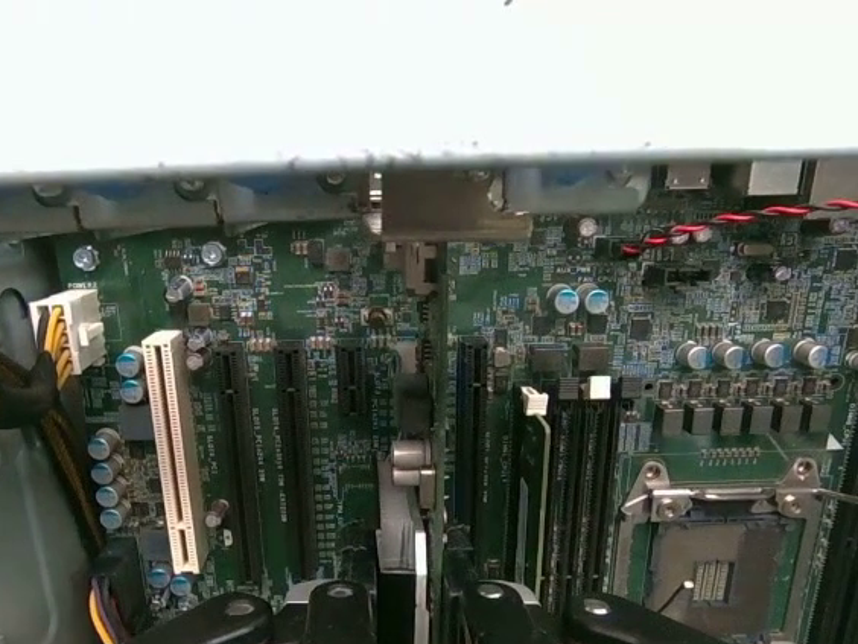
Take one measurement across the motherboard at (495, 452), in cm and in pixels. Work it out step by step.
Physical size ≈ 27.2 cm
Edges: (95, 482), (854, 427)
Size in pixels = √((854 − 95)² + (482 − 427)²) = 761 px
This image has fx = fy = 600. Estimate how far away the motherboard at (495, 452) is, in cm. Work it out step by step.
Depth = focal length × physical size / size in pixels = 600 × 27.2 / 761 = 21.4 cm
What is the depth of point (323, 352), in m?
0.20
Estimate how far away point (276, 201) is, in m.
0.09
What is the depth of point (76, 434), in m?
0.20
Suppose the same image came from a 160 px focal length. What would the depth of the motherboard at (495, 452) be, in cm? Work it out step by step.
Depth = focal length × physical size / size in pixels = 160 × 27.2 / 761 = 5.7 cm
